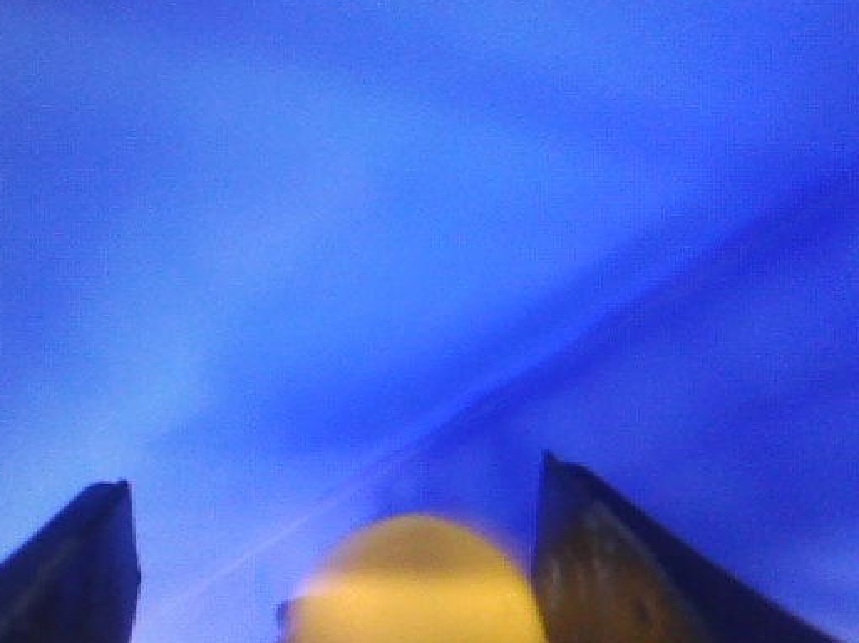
To center the yellow cap near 422,617 on the tool axis, the gripper moves 1.3 cm right and 1.7 cm down.
